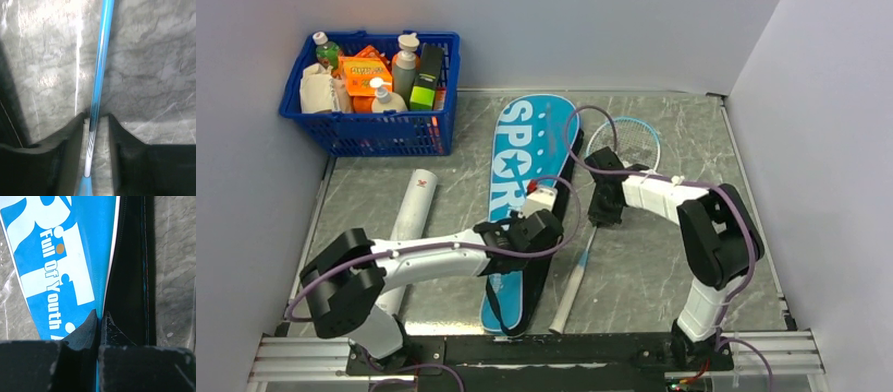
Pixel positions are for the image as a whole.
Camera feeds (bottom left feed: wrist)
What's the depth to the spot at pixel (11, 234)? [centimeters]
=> 22.0 cm
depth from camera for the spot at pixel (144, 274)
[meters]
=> 0.199 m
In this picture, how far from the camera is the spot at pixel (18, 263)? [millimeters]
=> 219 mm
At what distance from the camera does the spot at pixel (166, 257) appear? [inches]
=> 7.6 in
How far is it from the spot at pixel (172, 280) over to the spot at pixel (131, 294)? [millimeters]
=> 54 mm
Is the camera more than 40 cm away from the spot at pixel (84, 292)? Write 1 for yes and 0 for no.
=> 0
